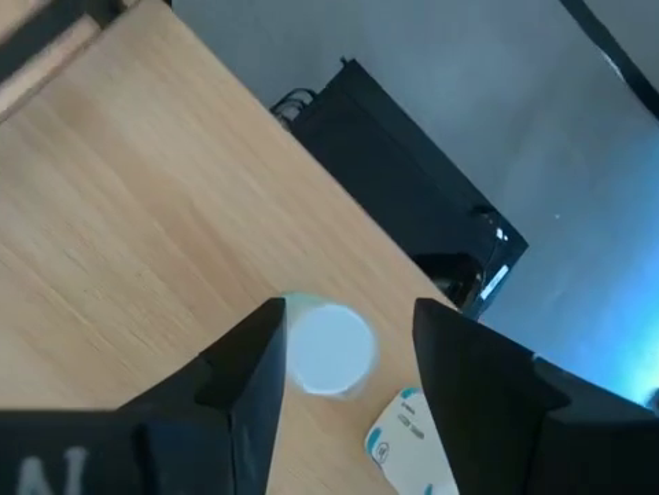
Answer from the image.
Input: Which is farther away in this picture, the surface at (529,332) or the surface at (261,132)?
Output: surface at (529,332)
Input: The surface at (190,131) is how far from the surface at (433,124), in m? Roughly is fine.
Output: 1.2
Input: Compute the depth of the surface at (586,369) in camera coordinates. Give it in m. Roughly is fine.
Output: 1.4
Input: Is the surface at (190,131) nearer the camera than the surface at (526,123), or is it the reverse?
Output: surface at (190,131)
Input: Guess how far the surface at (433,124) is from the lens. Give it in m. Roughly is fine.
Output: 1.2
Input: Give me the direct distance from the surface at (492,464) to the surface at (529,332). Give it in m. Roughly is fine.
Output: 1.4
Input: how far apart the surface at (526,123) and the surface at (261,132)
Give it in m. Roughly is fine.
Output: 1.3
